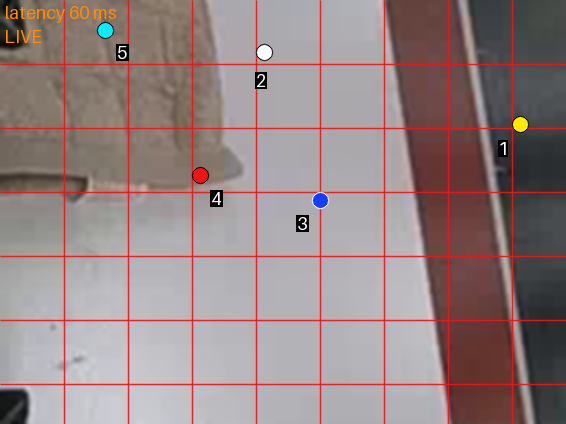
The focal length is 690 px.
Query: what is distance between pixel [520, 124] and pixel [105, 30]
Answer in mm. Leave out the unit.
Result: 3393
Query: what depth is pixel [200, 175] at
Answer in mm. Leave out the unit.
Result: 280
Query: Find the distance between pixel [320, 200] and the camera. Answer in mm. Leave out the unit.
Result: 368
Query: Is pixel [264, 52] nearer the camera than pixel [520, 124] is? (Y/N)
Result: Y
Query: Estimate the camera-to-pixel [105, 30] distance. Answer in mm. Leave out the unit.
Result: 262
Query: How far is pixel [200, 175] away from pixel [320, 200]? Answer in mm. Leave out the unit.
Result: 103
